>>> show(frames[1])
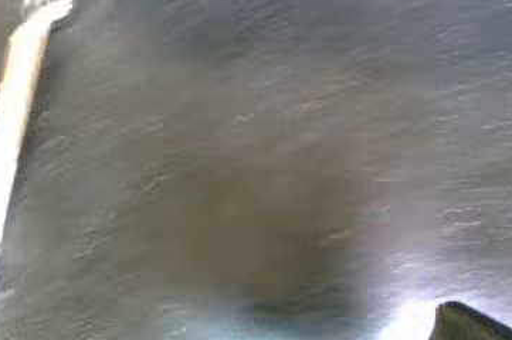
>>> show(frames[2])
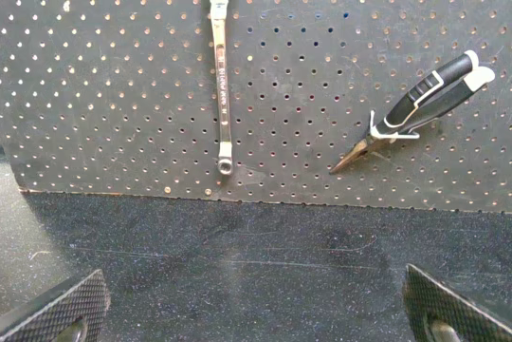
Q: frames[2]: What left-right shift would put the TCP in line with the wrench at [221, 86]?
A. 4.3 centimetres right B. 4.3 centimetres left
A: B
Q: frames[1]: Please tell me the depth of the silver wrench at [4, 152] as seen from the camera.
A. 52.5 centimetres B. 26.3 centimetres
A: B
